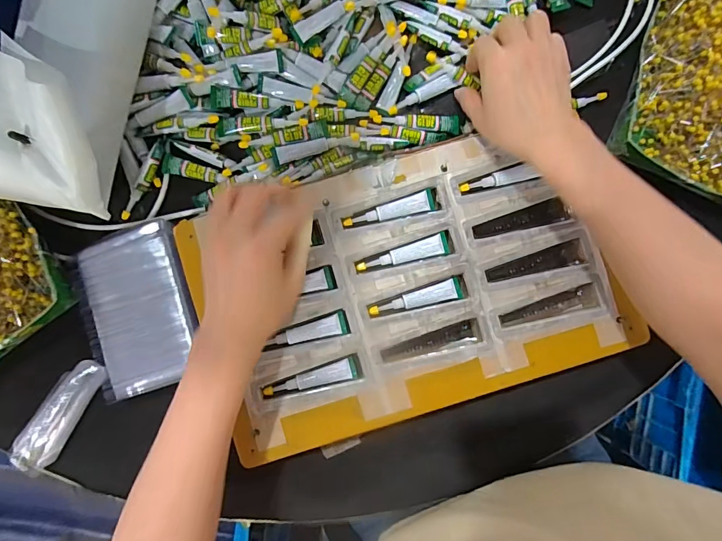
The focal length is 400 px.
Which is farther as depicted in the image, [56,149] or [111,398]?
[111,398]

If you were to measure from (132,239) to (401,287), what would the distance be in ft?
0.85

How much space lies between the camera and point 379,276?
365mm

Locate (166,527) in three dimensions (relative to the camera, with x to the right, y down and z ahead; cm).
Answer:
(-12.5, 16.5, 26.2)

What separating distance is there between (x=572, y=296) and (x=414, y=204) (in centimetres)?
17.6

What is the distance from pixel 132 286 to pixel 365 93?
0.951 feet

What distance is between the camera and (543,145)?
0.31 meters

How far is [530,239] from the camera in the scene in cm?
36.6

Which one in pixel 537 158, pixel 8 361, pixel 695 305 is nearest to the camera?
pixel 695 305

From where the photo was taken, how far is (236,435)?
0.36 m

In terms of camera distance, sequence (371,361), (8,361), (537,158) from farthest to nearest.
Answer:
(8,361) → (371,361) → (537,158)

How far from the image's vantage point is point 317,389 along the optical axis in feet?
1.20

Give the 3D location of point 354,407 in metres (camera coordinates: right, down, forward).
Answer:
(-0.005, 0.123, 0.362)

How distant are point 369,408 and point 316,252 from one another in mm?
148

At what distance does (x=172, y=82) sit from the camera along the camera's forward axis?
384 millimetres

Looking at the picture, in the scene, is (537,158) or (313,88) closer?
(537,158)

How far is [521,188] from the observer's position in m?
0.37

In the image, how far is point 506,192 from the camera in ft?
1.21

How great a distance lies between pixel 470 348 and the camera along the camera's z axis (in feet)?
1.19

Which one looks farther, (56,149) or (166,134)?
(166,134)

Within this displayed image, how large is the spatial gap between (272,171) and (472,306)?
22.8 cm

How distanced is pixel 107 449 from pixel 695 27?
2.313ft

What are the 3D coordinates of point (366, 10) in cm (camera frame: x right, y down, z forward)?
(0.6, -25.4, 39.3)
